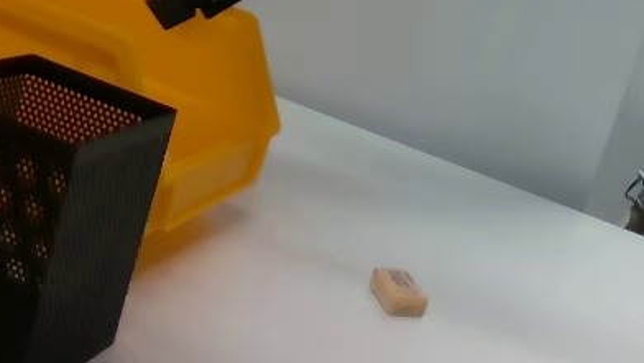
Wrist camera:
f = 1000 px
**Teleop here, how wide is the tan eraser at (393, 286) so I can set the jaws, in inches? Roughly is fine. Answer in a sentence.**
The span of the tan eraser at (393, 286) from edge to edge is 1 inch.

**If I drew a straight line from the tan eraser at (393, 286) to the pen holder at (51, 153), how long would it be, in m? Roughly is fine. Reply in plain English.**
Straight-line distance, the tan eraser at (393, 286) to the pen holder at (51, 153): 0.25 meters.

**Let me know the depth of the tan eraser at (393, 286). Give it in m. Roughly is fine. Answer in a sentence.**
The distance between the lens and the tan eraser at (393, 286) is 0.55 meters.

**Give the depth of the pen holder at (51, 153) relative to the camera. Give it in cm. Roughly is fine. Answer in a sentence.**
In this image, the depth of the pen holder at (51, 153) is roughly 35 centimeters.

